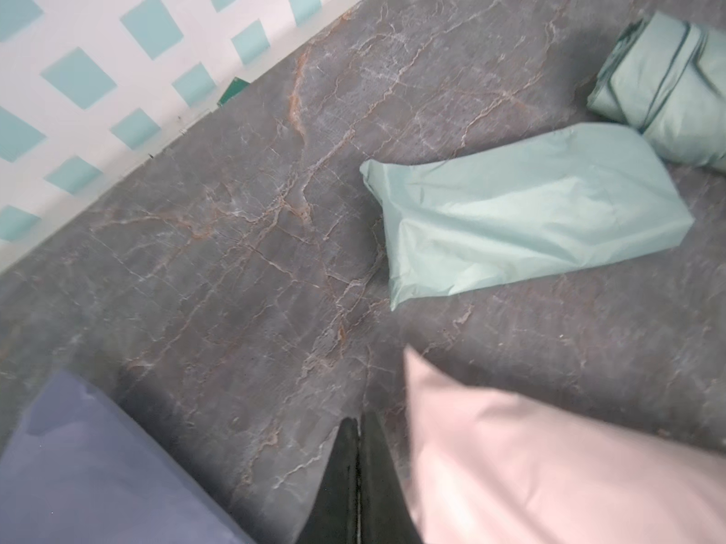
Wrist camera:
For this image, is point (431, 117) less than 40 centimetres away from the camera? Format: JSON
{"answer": true}
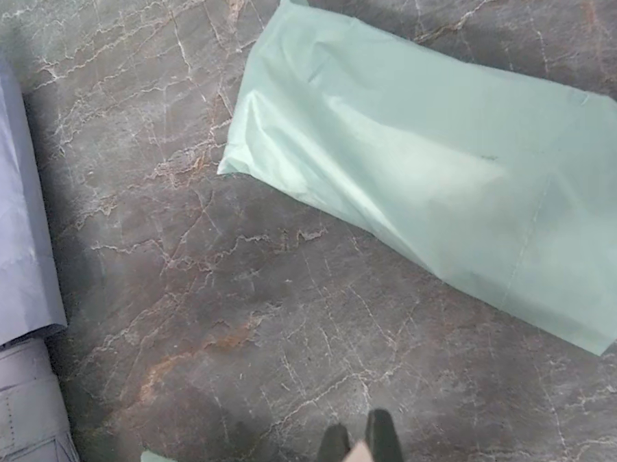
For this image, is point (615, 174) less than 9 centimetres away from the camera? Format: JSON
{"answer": false}
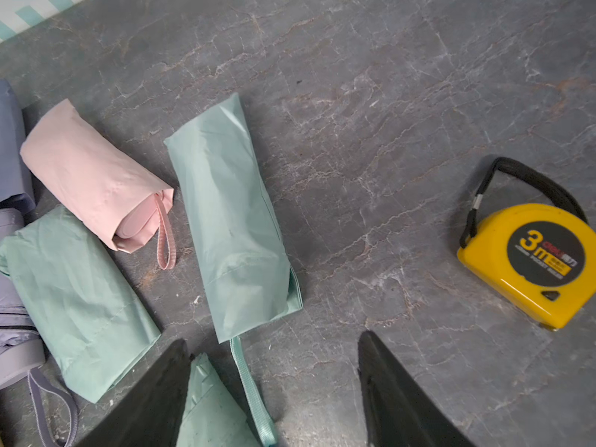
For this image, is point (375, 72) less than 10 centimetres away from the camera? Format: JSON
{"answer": false}
